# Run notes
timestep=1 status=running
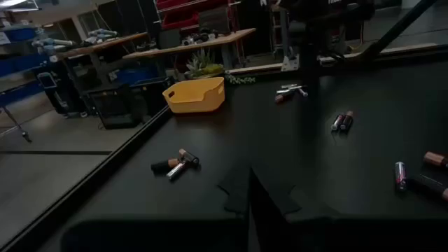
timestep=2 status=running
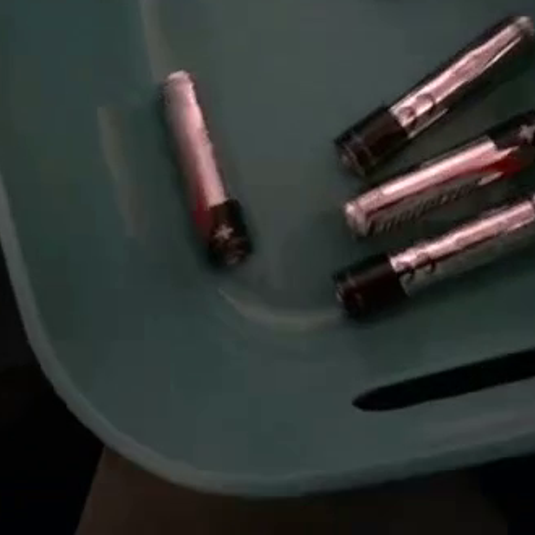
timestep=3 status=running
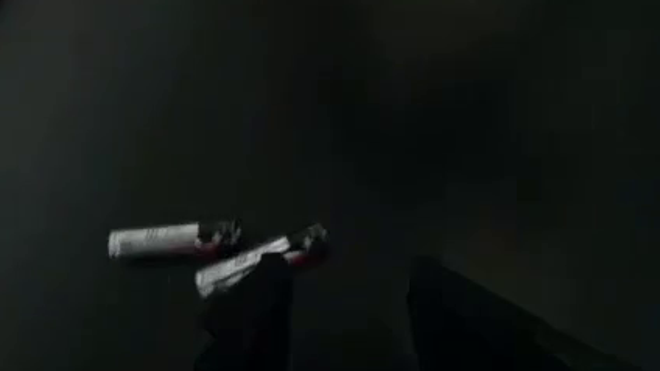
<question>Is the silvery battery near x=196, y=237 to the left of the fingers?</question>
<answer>yes</answer>
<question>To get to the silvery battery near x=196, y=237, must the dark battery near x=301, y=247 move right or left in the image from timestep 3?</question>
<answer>left</answer>
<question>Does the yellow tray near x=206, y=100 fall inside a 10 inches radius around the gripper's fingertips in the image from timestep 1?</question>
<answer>no</answer>
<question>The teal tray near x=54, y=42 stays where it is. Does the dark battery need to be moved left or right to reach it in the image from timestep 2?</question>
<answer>left</answer>
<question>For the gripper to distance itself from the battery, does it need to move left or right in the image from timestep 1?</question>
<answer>left</answer>
